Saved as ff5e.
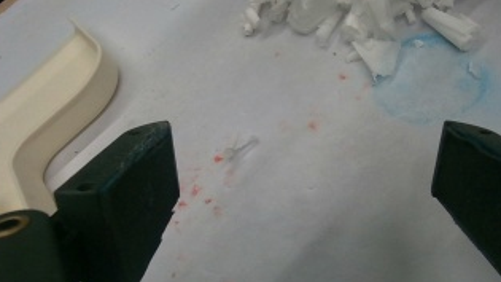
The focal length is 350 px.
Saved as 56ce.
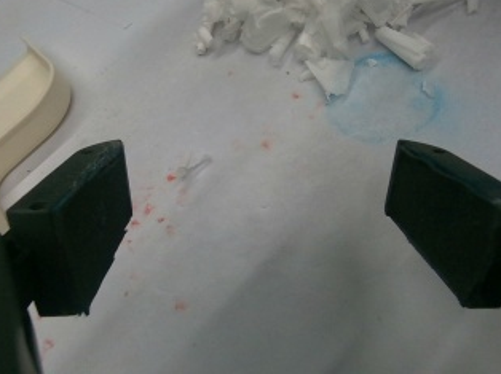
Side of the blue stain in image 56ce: right.
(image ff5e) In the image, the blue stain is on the right.
